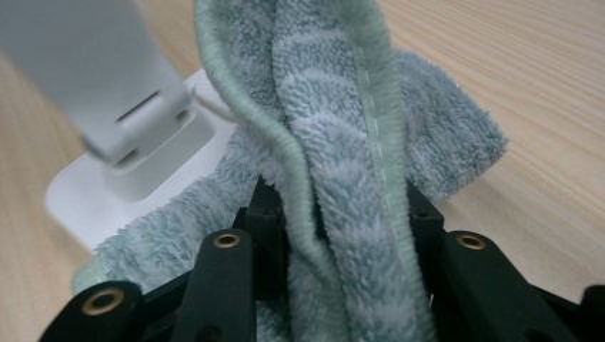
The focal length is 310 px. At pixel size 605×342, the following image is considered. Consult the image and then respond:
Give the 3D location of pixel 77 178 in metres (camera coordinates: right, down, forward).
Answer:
(-0.105, 0.004, 0.144)

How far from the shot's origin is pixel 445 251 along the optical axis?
0.066 m

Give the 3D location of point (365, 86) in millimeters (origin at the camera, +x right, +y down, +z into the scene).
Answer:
(15, -20, 75)

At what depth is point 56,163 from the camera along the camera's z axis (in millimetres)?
150

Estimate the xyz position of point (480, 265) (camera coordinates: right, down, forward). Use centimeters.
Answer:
(3.5, 1.9, 6.0)

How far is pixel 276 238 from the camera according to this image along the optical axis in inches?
2.85

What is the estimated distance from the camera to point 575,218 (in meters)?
0.135

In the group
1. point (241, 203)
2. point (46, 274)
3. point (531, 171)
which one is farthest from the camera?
point (531, 171)

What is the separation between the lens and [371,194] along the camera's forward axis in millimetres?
65

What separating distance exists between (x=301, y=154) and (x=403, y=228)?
1.11 inches

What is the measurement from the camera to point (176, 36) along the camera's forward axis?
21.0cm

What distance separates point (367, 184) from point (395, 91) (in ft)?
0.085

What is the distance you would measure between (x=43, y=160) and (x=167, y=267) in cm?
11.1

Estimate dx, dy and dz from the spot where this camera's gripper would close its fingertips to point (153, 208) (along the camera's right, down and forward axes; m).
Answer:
(-0.074, 0.010, 0.024)

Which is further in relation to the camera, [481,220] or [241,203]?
[481,220]

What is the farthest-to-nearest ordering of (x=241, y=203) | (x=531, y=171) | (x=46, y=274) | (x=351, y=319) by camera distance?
(x=531, y=171), (x=46, y=274), (x=241, y=203), (x=351, y=319)

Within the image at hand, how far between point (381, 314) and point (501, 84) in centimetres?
18.0

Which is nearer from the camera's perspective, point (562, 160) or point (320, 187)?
point (320, 187)

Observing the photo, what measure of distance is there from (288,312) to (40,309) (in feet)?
0.330

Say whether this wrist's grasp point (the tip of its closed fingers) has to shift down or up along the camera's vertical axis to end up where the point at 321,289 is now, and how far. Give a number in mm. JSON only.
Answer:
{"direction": "down", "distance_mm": 20}

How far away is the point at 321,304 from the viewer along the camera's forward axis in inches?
2.70

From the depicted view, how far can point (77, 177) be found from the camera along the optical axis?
0.144 m

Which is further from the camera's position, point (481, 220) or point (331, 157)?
point (481, 220)

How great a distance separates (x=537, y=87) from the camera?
0.183 meters

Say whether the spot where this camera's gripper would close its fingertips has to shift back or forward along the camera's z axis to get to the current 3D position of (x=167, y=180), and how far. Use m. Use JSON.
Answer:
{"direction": "forward", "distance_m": 0.032}

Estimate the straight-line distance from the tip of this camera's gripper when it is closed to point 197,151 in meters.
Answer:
0.075

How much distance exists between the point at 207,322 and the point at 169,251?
0.051 metres
